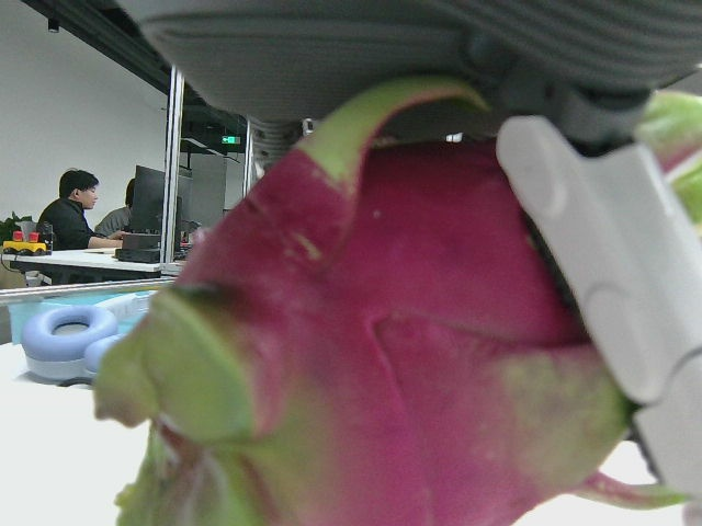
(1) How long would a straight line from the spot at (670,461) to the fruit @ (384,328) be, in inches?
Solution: It comes to 1.7in.
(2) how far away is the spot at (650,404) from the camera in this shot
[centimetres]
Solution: I'd estimate 7.1cm.
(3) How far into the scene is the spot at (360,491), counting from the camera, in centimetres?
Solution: About 7.5cm.
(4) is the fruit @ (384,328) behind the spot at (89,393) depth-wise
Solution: No.
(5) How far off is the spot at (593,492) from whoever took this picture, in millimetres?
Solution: 83mm or so.
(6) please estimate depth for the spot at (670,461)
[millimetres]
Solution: The depth is 71mm.
